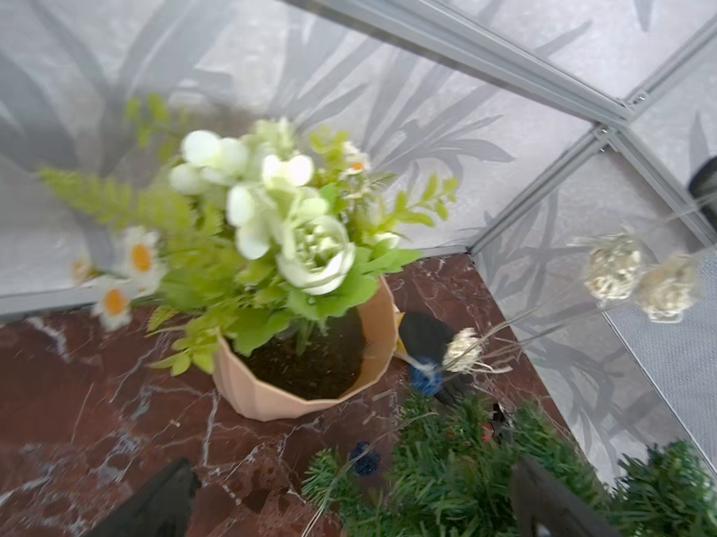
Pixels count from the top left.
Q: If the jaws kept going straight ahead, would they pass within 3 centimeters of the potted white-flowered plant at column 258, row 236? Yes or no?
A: no
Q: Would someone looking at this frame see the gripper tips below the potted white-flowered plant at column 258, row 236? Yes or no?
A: yes
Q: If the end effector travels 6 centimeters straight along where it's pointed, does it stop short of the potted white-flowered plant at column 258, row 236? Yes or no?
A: yes
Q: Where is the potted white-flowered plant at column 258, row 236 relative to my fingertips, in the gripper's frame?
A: left by 5.5 centimeters, up by 2.7 centimeters and forward by 12.2 centimeters
